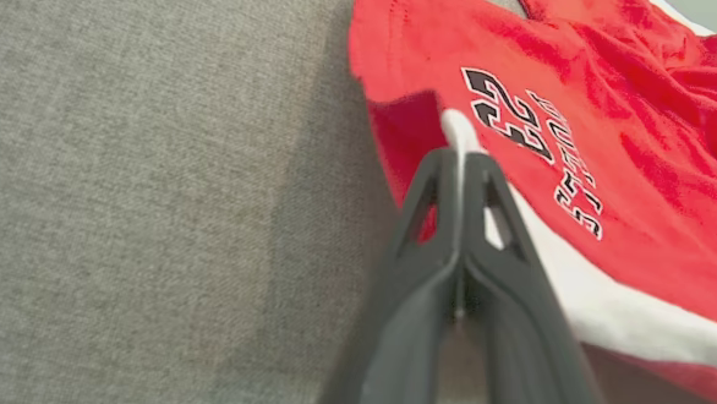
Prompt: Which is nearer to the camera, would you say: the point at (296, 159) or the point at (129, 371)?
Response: The point at (129, 371).

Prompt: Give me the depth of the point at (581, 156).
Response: 0.207 m.

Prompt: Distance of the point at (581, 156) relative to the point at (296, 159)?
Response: 0.106 m.

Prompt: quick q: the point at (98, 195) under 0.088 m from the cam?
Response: No.

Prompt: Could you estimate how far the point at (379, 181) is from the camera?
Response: 0.174 m.

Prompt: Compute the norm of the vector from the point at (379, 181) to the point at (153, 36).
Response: 0.071 m.

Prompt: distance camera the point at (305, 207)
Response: 0.158 m.

